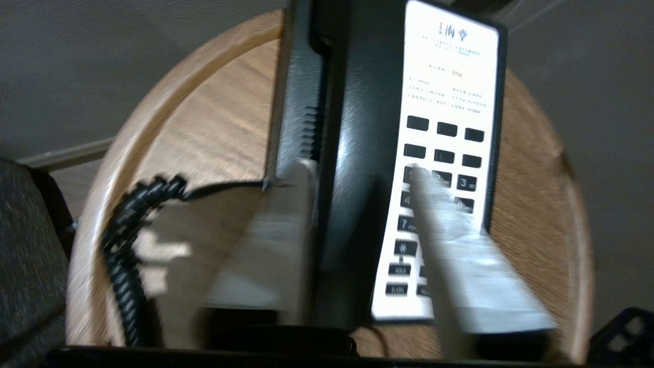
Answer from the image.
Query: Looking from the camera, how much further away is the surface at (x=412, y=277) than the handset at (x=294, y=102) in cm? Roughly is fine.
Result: 4
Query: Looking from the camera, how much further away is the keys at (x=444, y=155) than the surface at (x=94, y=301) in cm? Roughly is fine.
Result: 4
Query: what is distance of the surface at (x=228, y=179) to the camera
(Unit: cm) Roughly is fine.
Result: 22
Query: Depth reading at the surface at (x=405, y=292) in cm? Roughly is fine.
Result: 22
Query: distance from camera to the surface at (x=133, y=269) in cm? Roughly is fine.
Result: 19
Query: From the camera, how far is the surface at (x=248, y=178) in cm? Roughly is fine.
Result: 22
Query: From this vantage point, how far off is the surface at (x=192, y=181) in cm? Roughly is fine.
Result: 21
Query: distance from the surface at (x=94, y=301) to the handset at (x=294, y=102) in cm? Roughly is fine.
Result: 15
